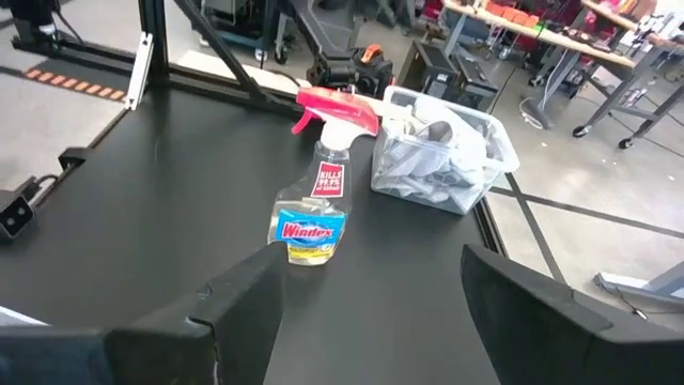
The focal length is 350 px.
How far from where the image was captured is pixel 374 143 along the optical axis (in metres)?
0.822

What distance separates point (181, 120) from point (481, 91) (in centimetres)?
213.8

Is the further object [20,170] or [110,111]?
[110,111]

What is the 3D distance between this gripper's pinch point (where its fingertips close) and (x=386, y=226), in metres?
0.526

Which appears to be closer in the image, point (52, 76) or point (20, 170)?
point (20, 170)

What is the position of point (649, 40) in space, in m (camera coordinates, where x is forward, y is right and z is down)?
(2.957, 2.640, -1.334)

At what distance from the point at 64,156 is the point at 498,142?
2.486 feet

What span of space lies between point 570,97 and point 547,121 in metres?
1.204

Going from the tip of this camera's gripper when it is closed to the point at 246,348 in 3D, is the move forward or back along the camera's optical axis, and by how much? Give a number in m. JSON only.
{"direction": "back", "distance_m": 0.037}

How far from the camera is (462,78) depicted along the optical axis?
2.362m

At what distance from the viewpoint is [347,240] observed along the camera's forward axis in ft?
1.913

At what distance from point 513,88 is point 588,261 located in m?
2.601

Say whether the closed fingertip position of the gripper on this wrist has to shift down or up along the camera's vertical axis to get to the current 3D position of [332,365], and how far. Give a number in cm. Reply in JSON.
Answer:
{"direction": "down", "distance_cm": 19.5}

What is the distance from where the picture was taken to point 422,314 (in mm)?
516

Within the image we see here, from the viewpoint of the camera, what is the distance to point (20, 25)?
0.685m

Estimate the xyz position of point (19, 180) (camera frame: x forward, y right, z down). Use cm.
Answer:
(148.1, -140.4, -6.2)

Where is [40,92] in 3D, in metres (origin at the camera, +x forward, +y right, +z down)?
(1.901, -1.690, -0.568)

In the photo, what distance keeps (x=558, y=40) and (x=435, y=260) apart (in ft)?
10.677

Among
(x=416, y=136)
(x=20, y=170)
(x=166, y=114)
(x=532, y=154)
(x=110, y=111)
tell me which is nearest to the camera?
(x=416, y=136)

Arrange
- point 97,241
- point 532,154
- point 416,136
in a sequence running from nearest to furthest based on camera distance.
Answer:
point 97,241 → point 416,136 → point 532,154

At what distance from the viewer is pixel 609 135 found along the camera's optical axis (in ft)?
12.205

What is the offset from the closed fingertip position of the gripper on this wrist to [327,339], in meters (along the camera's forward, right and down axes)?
(0.342, -0.032, 0.171)

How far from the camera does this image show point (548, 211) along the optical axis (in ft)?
7.808

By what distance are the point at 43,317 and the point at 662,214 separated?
12.331 feet

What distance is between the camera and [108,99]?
2.007 metres

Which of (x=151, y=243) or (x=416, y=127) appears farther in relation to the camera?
(x=416, y=127)

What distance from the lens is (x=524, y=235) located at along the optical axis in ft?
6.927
